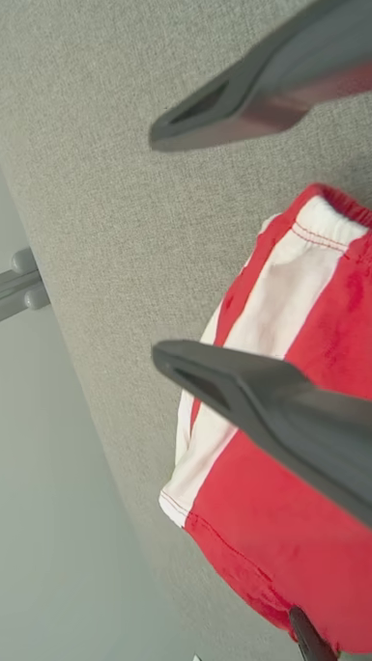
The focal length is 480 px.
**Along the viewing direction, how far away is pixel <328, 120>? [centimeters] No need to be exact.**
21

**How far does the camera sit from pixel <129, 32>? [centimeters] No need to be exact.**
25

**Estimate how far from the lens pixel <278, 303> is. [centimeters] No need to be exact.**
23

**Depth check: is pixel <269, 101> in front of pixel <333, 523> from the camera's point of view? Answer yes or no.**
Yes

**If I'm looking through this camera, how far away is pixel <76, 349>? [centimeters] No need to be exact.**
47

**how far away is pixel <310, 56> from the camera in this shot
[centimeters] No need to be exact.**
7

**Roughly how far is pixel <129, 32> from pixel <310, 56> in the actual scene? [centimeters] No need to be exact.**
23

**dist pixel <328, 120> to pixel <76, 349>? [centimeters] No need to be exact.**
33

